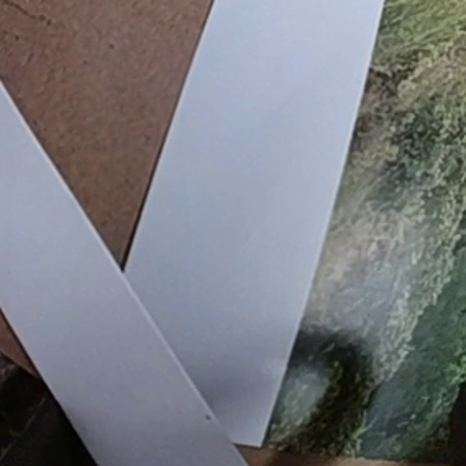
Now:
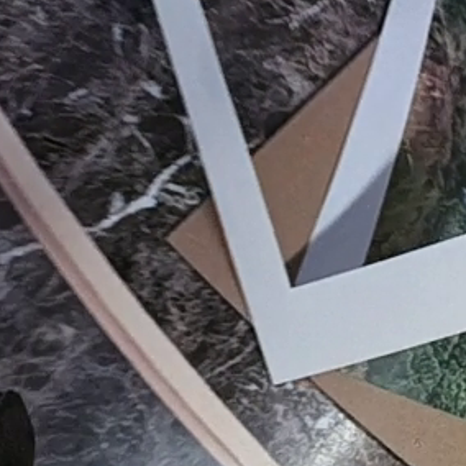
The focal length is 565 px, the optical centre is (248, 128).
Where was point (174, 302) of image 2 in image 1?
out of view
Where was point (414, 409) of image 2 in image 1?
out of view
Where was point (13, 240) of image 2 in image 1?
out of view
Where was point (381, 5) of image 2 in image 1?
out of view
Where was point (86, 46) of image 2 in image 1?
out of view
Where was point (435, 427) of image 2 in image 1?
out of view
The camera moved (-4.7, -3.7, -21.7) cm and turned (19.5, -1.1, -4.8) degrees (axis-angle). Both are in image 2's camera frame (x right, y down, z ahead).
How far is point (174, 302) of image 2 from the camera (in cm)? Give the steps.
Same point in image 1: out of view, so can't triangulate
Depth ≈ 28.6 cm
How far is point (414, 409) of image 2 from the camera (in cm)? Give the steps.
Same point in image 1: out of view, so can't triangulate
Depth ≈ 29.6 cm
